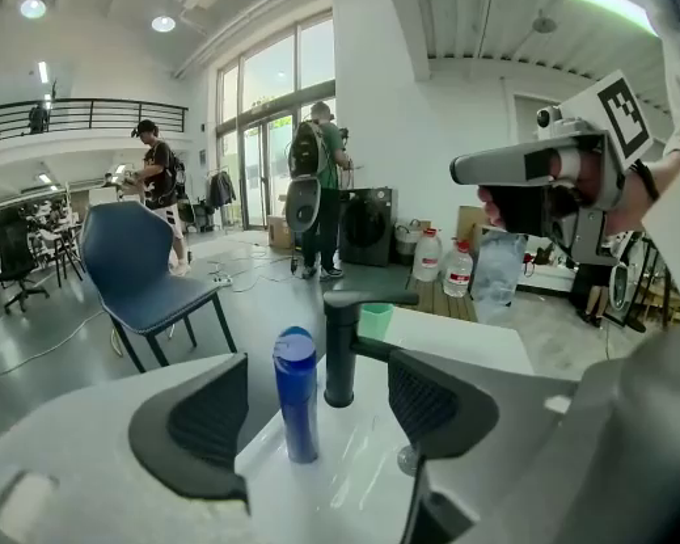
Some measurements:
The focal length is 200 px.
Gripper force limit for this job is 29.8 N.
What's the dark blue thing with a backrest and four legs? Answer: A chair
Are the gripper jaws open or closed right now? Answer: The gripper jaws are open.
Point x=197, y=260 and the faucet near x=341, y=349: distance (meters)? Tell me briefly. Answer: roughly 2.75 metres
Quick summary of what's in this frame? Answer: A gripper camera view of a white sink area with a black tap and a blue cylindrical item, in a bright workshop with people wearing backpacks in the background.
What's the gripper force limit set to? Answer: The gripper force limit is 29.8 N.
